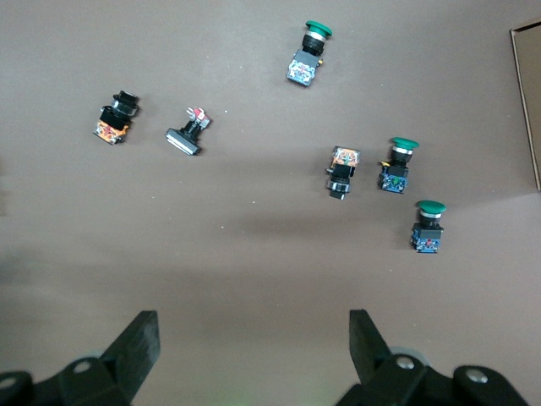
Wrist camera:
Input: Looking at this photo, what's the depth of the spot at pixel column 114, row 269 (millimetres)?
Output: About 569 millimetres from the camera.
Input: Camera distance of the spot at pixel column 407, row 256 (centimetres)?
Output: Close to 54.2 centimetres.
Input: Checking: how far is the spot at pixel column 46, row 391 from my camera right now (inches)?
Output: The camera is 4.1 inches from the spot at pixel column 46, row 391.
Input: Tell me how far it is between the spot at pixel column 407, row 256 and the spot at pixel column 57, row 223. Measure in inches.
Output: It comes to 23.3 inches.
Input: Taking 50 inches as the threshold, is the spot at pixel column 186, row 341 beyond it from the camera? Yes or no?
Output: no
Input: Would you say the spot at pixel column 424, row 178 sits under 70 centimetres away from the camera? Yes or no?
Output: yes
